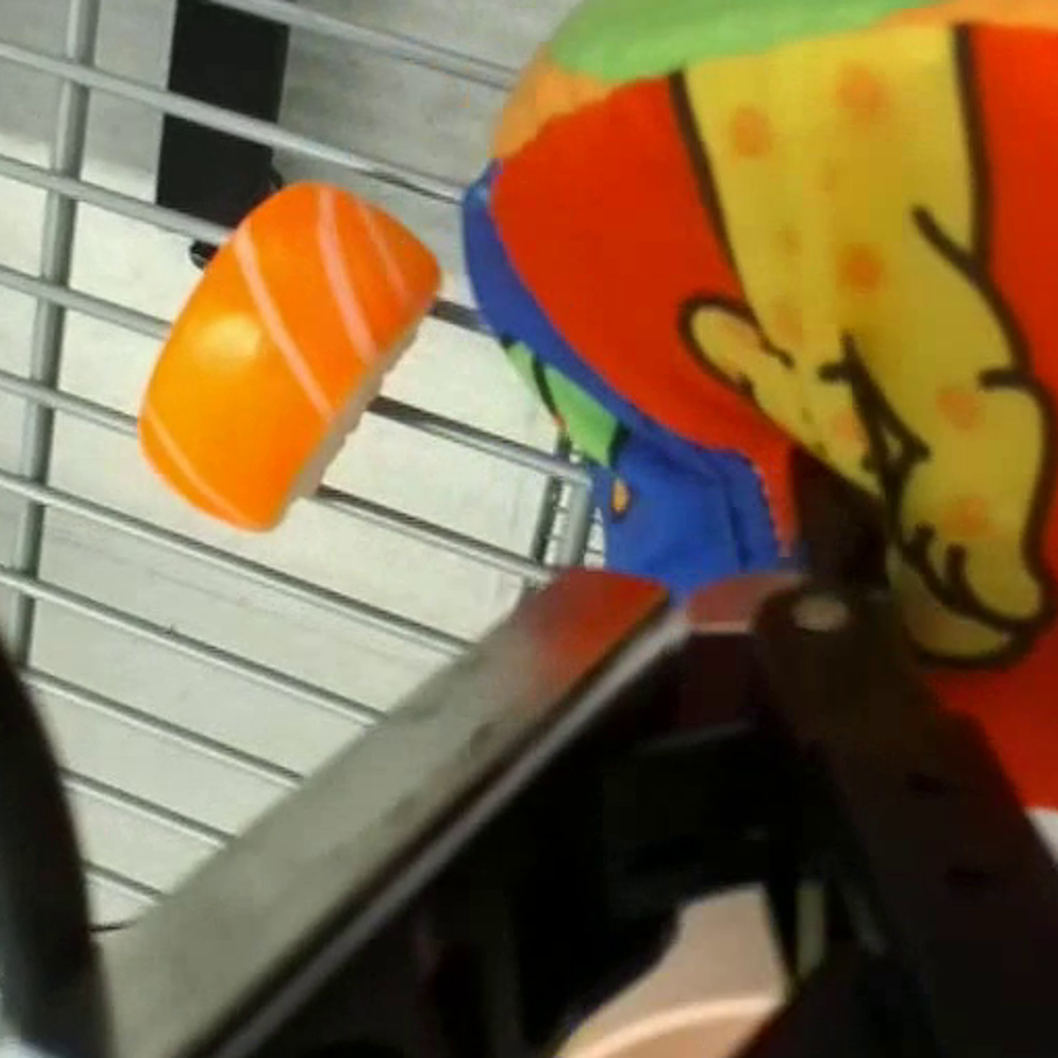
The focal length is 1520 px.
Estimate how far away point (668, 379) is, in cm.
13.7
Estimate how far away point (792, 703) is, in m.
0.109
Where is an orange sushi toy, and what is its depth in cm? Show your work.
Pixel: (289, 354)
Opposite edges: (181, 498), (372, 206)
Span in pixels = √((372 − 181)² + (498 − 206)²) = 349 px
Real span ≈ 5.5 cm
Distance = focal length × real span ÷ span in pixels = 1520 × 5.5 ÷ 349 = 24.0 cm
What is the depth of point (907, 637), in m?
0.133
